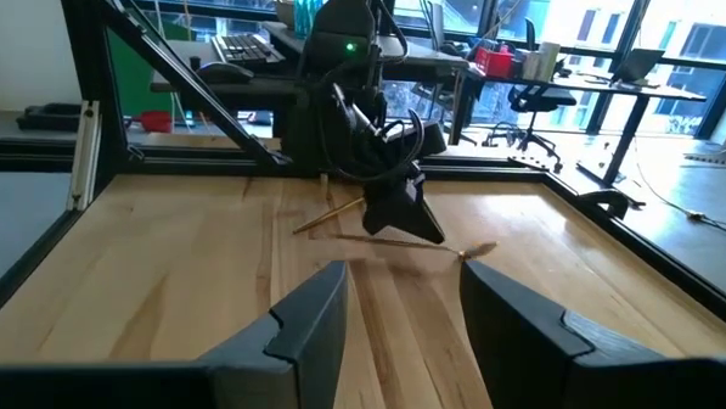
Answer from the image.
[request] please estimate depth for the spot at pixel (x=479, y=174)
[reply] roughly 0.716 m
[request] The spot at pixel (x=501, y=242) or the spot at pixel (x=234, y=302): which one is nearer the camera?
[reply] the spot at pixel (x=234, y=302)
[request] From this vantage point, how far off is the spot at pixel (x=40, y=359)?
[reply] roughly 0.310 m
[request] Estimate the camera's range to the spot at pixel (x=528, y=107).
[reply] roughly 3.313 m
